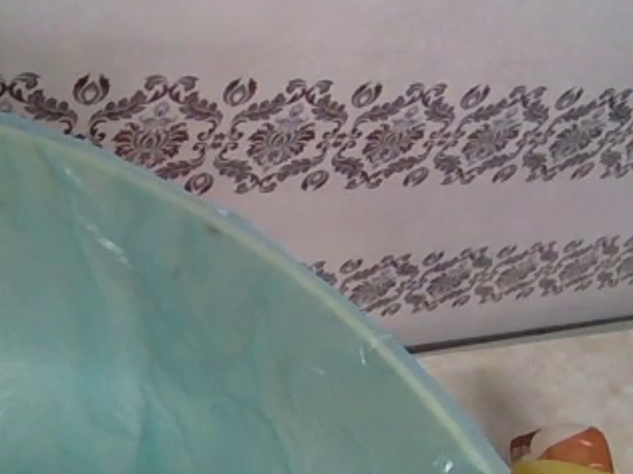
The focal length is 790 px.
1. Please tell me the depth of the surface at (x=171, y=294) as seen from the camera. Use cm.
Looks like 17.2 cm.
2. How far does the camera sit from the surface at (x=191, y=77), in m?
0.289 m.
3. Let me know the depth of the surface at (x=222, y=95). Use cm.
Its depth is about 30.3 cm.
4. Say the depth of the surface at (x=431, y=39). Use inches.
Its depth is about 12.8 in.
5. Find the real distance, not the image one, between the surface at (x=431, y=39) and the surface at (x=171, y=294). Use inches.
Around 7.6 in.
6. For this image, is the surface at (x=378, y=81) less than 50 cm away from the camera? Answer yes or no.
Yes
